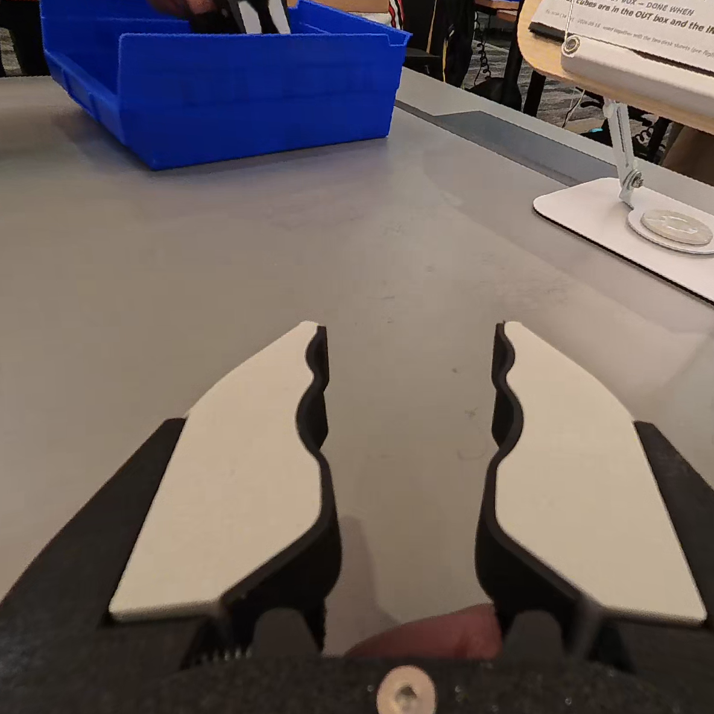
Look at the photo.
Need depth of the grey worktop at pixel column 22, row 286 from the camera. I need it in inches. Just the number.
12.2

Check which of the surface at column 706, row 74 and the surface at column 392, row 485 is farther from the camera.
surface at column 706, row 74

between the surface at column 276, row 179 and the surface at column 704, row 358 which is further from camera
surface at column 276, row 179

